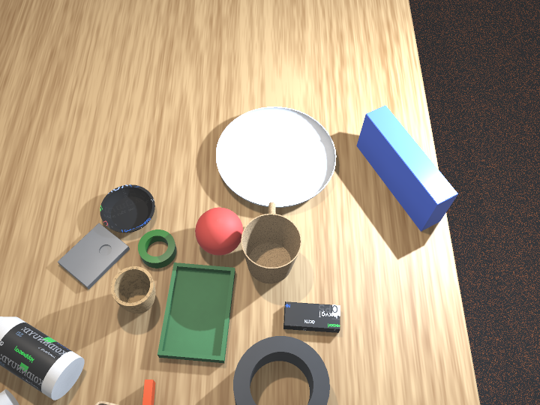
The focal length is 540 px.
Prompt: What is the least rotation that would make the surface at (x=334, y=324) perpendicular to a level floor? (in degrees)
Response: 90

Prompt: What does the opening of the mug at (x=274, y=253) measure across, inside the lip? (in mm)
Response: 76

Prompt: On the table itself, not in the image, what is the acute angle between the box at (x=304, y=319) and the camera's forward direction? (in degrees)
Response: 90

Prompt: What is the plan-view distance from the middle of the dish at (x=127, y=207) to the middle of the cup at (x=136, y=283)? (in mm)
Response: 136

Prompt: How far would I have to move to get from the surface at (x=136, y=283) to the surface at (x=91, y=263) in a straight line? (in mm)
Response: 73

